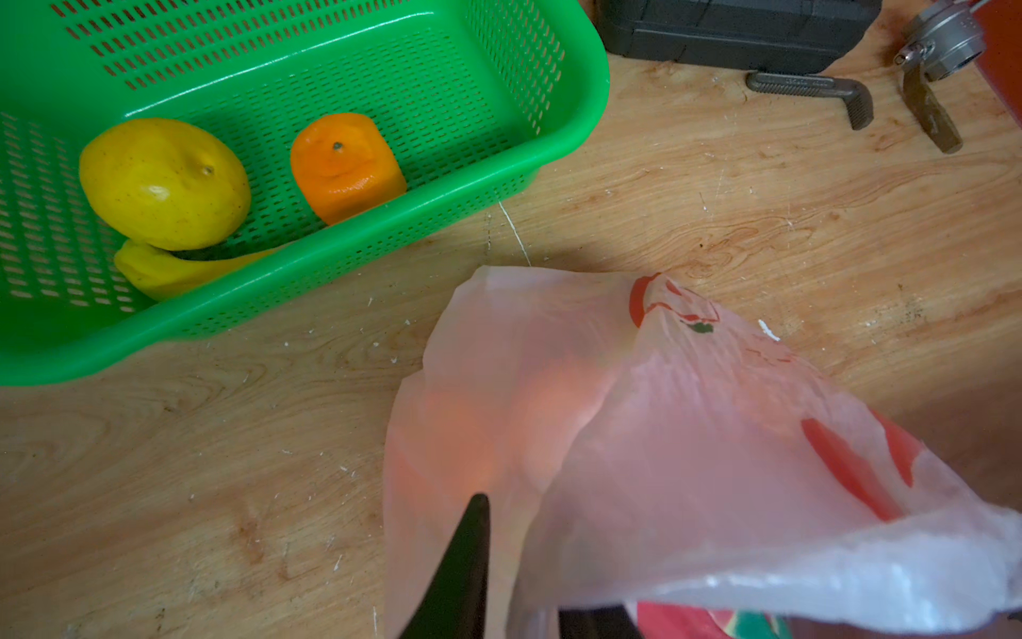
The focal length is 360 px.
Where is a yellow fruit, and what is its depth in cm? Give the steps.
Pixel: (165, 180)
Endpoints: (146, 242), (183, 122)
Size in the image = √((183 - 146)² + (242 - 122)²) = 126 px
Actual size ≈ 7.2 cm
Distance = focal length · actual size / size in the image = 360 · 7.2 / 126 = 20.6 cm
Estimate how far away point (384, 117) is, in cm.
30.9
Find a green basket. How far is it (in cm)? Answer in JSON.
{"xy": [477, 81], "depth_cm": 32.7}
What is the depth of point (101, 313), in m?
0.222
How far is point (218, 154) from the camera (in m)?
0.230
